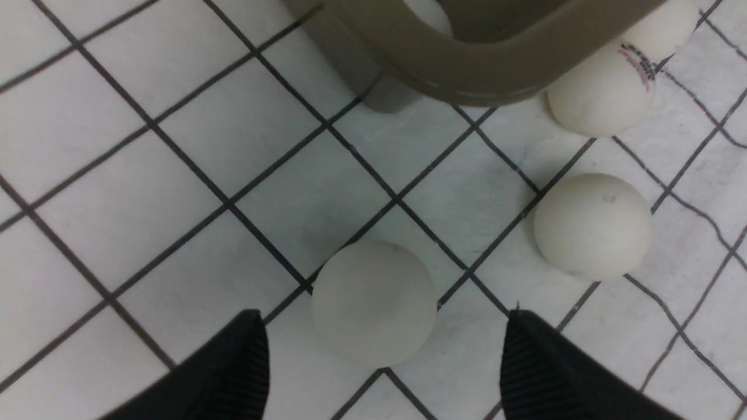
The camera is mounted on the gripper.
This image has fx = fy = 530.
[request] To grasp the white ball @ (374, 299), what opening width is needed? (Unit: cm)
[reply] 3.8 centimeters
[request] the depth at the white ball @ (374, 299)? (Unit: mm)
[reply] 156 millimeters
